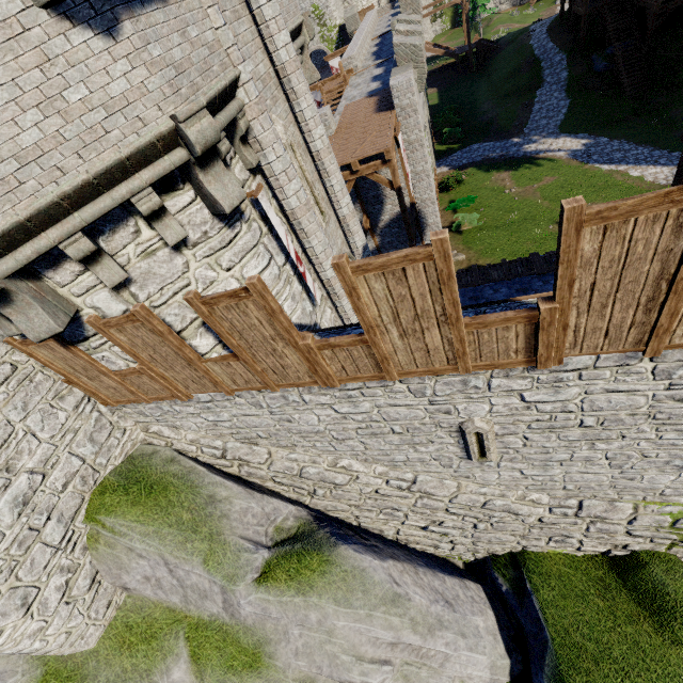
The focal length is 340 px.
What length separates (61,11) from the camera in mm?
3443

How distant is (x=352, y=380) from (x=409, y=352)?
1088 mm

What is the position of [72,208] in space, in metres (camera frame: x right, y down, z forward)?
(-3.37, -1.66, 4.27)

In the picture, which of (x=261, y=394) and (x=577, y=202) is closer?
(x=577, y=202)

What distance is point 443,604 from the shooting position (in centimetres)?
843

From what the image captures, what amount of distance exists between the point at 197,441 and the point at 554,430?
729 cm

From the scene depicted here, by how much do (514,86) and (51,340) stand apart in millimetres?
44686

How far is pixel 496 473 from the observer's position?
728 centimetres

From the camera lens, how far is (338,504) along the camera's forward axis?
9016 millimetres

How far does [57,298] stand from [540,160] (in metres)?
31.9

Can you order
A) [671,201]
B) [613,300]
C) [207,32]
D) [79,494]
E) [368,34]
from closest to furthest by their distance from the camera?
[671,201] < [613,300] < [207,32] < [79,494] < [368,34]

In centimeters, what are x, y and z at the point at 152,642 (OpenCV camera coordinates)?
(-387, 616, 697)

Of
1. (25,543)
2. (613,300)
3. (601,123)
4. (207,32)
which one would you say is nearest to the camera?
(613,300)

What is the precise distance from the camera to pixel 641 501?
7352 millimetres

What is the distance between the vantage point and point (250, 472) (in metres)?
8.49

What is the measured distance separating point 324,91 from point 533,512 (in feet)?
84.4

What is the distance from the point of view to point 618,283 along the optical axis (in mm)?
3303

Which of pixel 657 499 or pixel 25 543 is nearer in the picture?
pixel 25 543

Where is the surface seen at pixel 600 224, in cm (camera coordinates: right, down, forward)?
(216, -98, 286)

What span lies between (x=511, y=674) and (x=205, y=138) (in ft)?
44.6

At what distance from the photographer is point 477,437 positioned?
607cm

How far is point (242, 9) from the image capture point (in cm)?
696

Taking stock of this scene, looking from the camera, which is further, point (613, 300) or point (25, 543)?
point (25, 543)
